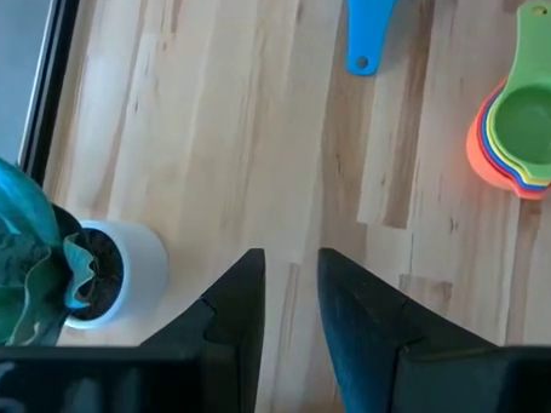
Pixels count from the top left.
Input: Lateral offset, tool tip to the handle at x=368, y=9 (millimetres)?
Output: Right 90mm.
Input: Lateral offset, tool tip to the green measuring cup (millimetres)?
Output: Right 205mm.
Input: State the up/down offset of the handle at x=368, y=9 from the gripper's pointing line in the gripper frame. Answer in millimetres.
Output: Up 98mm.
